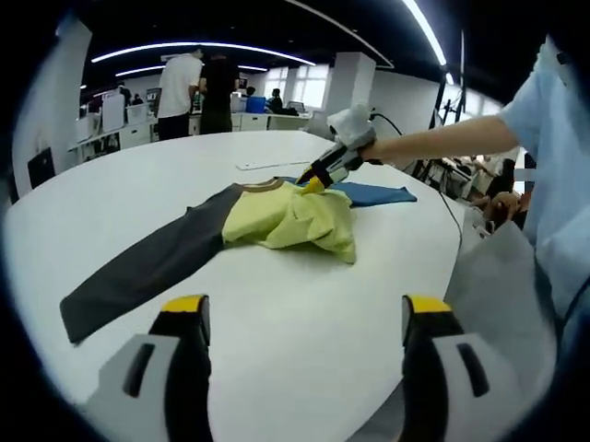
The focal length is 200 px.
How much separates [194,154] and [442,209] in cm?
92.7

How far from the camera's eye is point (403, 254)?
328 millimetres

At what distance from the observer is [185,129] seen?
1.628m

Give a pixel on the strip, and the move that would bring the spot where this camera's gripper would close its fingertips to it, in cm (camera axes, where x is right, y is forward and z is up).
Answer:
(253, 167), offset (-14.7, 43.7, 20.0)

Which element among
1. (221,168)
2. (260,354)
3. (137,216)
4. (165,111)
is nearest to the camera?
(260,354)

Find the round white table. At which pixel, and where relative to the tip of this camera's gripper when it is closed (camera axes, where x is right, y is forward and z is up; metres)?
(304, 304), offset (0.004, 0.095, -0.056)

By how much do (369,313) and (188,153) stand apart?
74.6cm

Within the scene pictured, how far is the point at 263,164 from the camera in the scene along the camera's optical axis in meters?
0.594

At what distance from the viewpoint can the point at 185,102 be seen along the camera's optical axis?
55.84 inches

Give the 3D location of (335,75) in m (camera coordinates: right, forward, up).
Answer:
(0.784, 3.852, 3.526)

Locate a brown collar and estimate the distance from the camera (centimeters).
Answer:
[264, 187], 43.6 centimeters

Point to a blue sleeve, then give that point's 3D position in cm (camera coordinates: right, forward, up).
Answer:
(376, 193), at (21.3, 53.8, 6.7)

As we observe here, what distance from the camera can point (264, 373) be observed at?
0.459ft

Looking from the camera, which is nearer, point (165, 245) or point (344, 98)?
point (165, 245)

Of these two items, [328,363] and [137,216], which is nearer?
[328,363]

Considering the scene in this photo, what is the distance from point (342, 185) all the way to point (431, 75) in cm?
519.8

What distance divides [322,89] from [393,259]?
238.20 inches

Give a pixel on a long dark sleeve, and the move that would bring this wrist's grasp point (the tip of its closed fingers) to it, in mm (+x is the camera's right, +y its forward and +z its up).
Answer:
(147, 267), offset (-215, 76, -21)

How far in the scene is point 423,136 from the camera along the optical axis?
27.3cm

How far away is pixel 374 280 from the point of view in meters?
0.267

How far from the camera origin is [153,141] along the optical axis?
1.525 m

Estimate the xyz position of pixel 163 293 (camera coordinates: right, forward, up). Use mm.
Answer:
(-175, 182, -96)
